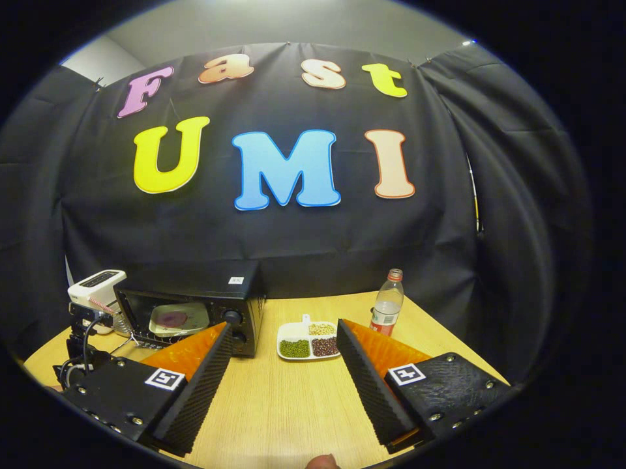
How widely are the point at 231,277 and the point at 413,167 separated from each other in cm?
76.7

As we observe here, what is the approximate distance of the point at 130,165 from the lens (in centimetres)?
50.9

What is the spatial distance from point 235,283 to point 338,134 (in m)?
0.63

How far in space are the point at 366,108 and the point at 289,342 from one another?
929 mm

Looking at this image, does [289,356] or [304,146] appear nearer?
[289,356]

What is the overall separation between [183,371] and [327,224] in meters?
0.63

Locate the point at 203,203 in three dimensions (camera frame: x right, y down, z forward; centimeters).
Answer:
(-35.0, -11.7, 60.1)

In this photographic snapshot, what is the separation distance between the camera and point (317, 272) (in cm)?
69.4

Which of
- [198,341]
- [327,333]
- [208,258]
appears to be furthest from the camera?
[208,258]

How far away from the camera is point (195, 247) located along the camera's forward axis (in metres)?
0.61

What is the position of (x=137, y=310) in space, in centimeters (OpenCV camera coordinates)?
(-40.6, 20.7, 33.1)

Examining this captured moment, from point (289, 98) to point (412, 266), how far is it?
2.824 feet

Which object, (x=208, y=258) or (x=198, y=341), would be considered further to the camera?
(x=208, y=258)

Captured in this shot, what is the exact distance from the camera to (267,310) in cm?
61.0

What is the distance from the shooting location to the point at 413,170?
714 millimetres

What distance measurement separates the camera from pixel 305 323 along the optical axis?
0.53 metres

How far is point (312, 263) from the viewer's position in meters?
0.69

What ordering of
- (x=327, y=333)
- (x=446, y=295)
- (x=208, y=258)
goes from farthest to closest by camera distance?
(x=446, y=295) → (x=208, y=258) → (x=327, y=333)

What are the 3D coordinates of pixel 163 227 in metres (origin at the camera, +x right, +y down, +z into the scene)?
(-0.506, -0.033, 0.580)

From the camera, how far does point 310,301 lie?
27.05 inches

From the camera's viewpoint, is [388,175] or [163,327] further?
[388,175]

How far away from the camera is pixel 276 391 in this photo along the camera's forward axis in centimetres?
28.2

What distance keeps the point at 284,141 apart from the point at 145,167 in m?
0.52
